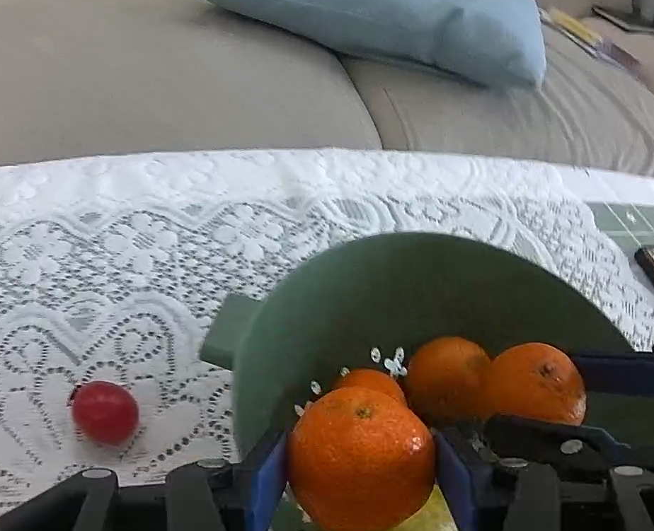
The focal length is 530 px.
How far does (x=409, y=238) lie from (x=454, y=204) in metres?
0.195

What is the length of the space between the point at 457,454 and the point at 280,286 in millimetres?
116

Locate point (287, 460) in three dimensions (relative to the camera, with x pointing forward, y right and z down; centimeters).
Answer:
(13.6, -1.1, 5.2)

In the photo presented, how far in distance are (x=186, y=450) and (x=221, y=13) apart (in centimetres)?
59.2

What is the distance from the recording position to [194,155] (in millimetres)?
424

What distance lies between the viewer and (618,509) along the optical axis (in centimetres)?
7.3

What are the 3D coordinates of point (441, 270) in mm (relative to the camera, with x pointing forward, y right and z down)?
(270, 59, 2)

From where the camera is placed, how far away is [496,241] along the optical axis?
1.354ft

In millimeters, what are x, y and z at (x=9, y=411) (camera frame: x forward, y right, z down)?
(237, -171, 72)

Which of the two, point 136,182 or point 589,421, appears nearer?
point 589,421

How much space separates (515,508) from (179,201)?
34.4 centimetres

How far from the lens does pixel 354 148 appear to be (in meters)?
0.518

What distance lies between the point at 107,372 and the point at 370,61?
53.1 cm

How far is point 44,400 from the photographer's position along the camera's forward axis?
0.246 metres

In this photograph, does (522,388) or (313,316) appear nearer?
(522,388)

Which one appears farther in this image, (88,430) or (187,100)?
(187,100)

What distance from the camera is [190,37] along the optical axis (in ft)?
1.911

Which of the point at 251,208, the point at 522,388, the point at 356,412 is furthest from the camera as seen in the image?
the point at 251,208

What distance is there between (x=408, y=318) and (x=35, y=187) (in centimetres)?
30.0

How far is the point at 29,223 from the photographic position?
0.338 m

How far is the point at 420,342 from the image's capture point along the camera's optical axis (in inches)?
11.51

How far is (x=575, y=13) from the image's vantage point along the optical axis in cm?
118.8

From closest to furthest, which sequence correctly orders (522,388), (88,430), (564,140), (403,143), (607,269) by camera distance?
(522,388) < (88,430) < (607,269) < (403,143) < (564,140)
